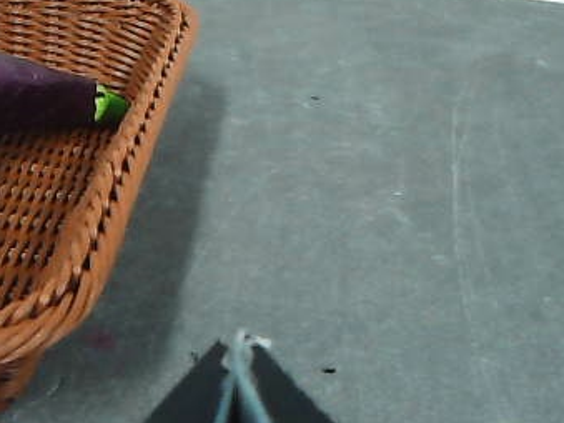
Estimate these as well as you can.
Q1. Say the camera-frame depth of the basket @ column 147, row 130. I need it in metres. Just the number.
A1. 0.29

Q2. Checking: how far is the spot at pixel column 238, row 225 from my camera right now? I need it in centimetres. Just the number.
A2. 36

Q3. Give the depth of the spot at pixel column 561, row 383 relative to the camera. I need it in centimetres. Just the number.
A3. 31

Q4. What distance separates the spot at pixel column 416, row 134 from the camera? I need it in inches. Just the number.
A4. 18

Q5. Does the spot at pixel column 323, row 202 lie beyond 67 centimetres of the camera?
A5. nope

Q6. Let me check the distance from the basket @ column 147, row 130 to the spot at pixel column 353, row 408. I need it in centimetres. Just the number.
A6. 13

